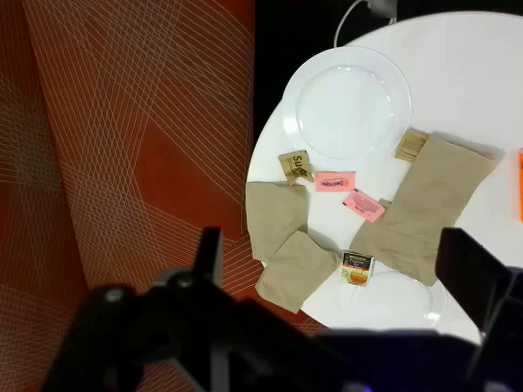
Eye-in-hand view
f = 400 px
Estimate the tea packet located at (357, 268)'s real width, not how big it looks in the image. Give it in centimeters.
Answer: To fit around the tea packet located at (357, 268), the fingers should spread 5.1 centimeters.
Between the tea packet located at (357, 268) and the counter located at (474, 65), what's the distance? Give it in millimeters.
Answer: A straight line from the tea packet located at (357, 268) to the counter located at (474, 65) would be 362 millimeters long.
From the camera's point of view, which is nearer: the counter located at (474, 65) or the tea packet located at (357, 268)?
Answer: Of the counter located at (474, 65) and the tea packet located at (357, 268), the shallower in depth is the counter.
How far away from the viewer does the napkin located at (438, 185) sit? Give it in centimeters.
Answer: The camera is separated from the napkin located at (438, 185) by 61.4 centimeters.
